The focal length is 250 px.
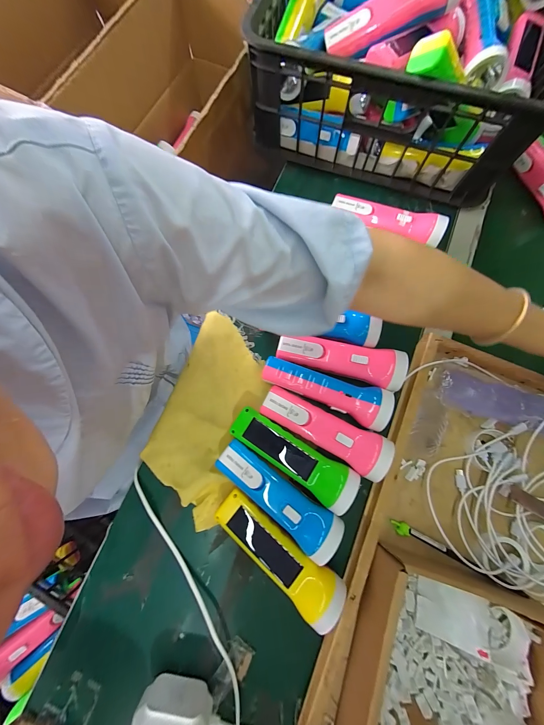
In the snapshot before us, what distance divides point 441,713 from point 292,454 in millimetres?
308

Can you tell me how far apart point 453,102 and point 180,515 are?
601 millimetres

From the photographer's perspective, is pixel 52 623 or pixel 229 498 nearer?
pixel 229 498

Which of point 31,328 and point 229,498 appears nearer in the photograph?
point 31,328

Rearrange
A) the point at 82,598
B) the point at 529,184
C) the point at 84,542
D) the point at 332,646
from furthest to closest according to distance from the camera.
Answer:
the point at 84,542
the point at 529,184
the point at 82,598
the point at 332,646

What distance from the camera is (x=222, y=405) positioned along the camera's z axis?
13.47 inches

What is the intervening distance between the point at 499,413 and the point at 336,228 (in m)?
0.317

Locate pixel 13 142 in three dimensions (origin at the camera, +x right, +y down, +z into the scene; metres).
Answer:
(-0.101, -0.086, 0.098)

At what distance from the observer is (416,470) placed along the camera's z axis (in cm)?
31.7

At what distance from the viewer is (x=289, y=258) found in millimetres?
178

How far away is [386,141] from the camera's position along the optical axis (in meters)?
0.363

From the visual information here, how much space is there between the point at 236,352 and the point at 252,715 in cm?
41.8

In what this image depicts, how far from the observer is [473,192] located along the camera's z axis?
1.267 feet

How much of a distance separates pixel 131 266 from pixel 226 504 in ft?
0.882

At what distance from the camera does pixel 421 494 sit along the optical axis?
321 mm

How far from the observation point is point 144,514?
318 mm

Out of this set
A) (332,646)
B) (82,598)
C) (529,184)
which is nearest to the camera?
(332,646)

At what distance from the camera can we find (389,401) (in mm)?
307

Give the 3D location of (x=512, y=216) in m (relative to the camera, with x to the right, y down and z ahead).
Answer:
(0.428, -0.260, 0.443)

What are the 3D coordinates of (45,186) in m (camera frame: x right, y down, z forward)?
(-0.095, -0.074, 0.104)

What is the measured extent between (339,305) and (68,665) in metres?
0.496

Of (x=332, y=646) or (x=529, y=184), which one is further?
(x=529, y=184)

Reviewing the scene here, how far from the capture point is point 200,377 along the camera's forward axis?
1.149 feet
